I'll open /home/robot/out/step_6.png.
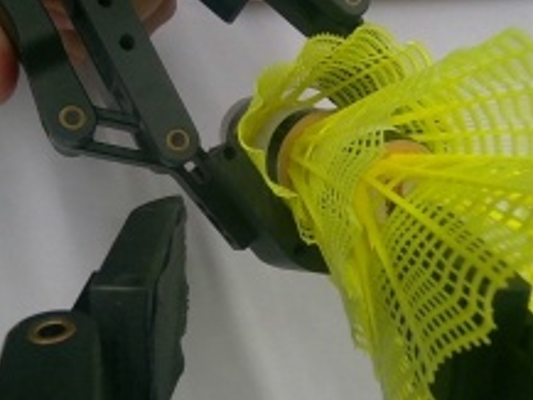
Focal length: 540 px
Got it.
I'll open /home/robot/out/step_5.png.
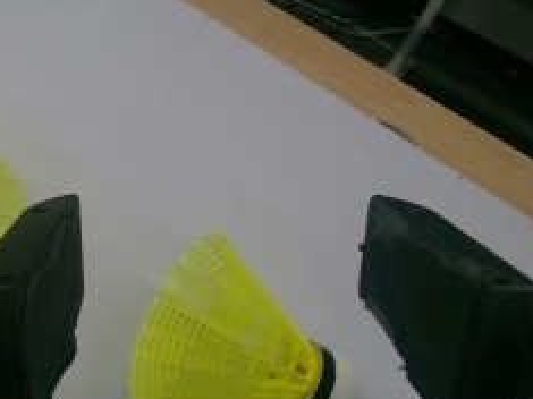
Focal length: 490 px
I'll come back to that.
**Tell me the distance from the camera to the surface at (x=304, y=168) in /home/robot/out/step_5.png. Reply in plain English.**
It's about 28.5 cm away.

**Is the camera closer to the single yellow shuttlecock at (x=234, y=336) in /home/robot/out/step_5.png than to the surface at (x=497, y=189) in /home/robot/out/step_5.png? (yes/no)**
yes

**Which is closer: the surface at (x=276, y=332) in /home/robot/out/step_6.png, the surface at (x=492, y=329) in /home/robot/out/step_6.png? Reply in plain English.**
Looks like the surface at (x=492, y=329) in /home/robot/out/step_6.png.

